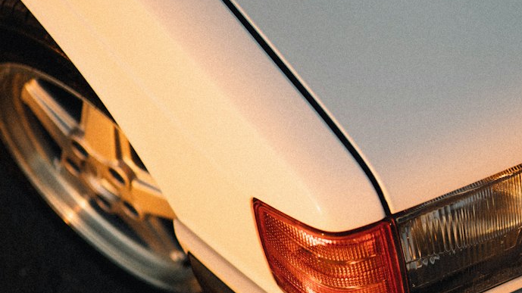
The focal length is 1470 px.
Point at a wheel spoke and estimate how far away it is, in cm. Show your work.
Position in the image: (48, 113)
Opposite edges: (26, 83), (69, 138)
Size in the image = √((69 − 26)² + (138 − 83)²) = 70 px
True size ≈ 10.7 cm
Distance from the camera = focal length × true size ÷ size in the image = 1470 × 10.7 ÷ 70 = 224.7 cm
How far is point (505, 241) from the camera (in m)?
1.606
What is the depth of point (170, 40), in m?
1.602
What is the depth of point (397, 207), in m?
1.513
